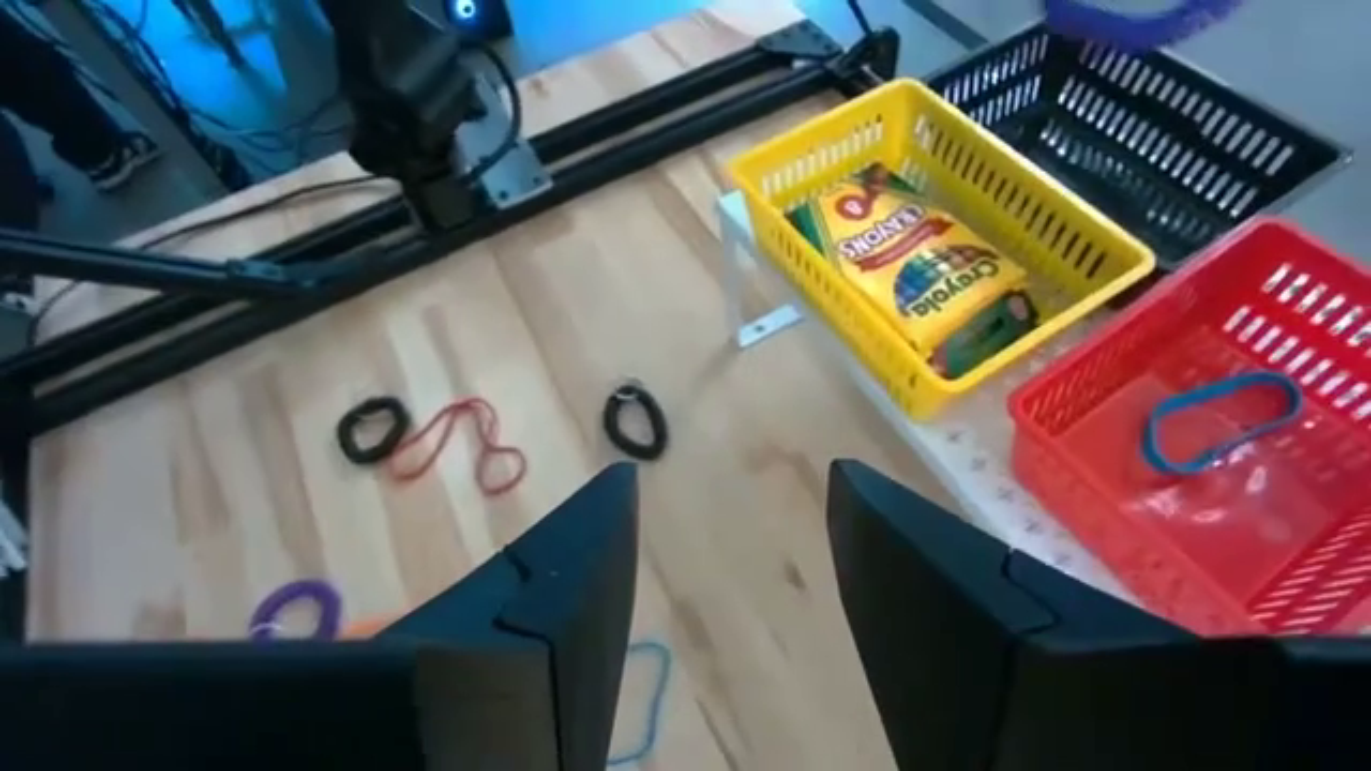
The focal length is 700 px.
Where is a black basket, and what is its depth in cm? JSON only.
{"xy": [1183, 157], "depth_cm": 34.8}
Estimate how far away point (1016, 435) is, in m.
0.26
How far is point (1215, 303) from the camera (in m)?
0.31
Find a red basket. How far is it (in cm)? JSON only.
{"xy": [1234, 542], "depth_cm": 26.4}
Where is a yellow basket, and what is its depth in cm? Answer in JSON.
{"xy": [896, 127], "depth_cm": 35.7}
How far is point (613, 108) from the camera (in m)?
0.63
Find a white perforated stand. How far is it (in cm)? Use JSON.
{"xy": [958, 442], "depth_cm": 30.1}
